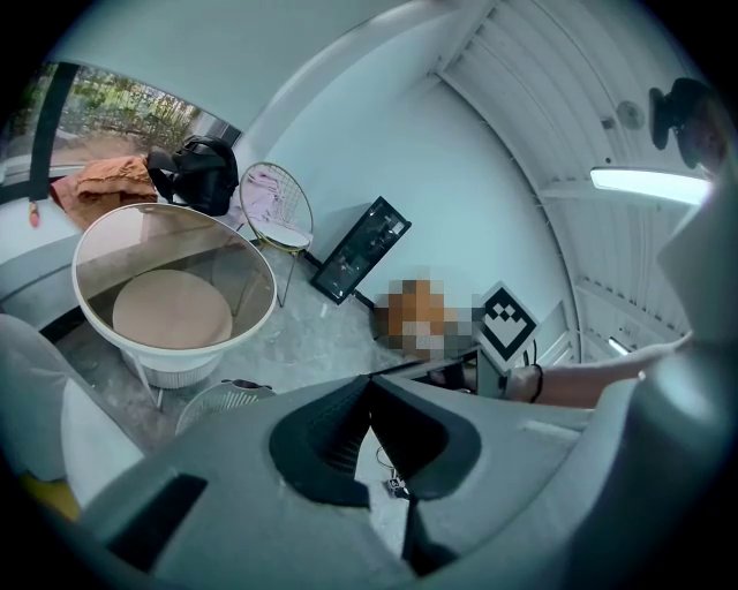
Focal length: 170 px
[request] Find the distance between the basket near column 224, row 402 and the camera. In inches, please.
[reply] approximately 14.1 in
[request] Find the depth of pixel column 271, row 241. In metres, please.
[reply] approximately 0.786 m
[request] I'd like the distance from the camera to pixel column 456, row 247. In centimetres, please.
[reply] approximately 199.1 cm
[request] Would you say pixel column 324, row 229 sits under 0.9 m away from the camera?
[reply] no
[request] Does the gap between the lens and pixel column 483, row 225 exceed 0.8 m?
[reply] yes
